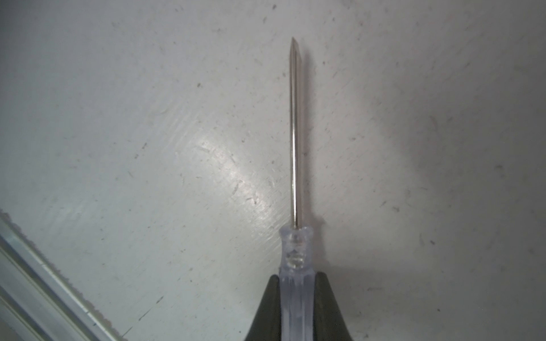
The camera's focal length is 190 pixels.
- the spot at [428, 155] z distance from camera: 0.080 meters
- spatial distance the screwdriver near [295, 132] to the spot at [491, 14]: 0.083 meters
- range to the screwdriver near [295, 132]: 0.081 meters
